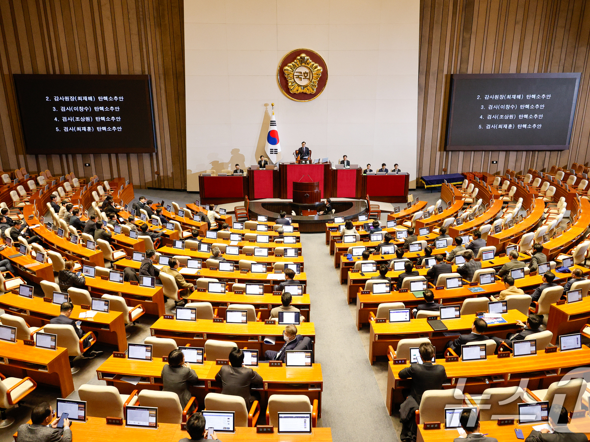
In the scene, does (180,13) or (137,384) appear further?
(180,13)

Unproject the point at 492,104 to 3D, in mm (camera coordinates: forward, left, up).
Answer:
(17132, -8277, 4868)

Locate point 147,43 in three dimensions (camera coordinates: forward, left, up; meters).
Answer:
(16.71, 5.95, 7.17)

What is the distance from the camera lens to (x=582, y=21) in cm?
1682

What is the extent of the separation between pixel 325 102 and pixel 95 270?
1207 centimetres

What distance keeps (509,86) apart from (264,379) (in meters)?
17.1

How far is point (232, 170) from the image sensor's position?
57.4 feet

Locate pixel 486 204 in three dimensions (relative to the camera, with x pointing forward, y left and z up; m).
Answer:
(14.02, -6.58, 0.57)

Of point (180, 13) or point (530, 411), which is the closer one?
point (530, 411)

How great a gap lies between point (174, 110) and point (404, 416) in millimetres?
15846

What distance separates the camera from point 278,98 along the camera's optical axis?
1692 centimetres

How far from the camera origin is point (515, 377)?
4.74 metres

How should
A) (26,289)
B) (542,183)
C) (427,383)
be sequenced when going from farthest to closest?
(542,183) > (26,289) > (427,383)

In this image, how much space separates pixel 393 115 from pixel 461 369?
14.0 m

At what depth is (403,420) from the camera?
4477 mm

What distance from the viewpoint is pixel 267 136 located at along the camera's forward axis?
56.2 feet

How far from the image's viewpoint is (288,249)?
892cm

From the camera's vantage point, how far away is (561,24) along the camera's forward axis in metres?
16.9

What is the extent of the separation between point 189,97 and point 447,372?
49.2 ft

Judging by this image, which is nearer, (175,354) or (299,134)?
(175,354)

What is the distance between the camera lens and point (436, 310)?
19.3 feet

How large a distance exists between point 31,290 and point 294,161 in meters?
11.9

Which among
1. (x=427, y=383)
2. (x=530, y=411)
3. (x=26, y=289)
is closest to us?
(x=530, y=411)
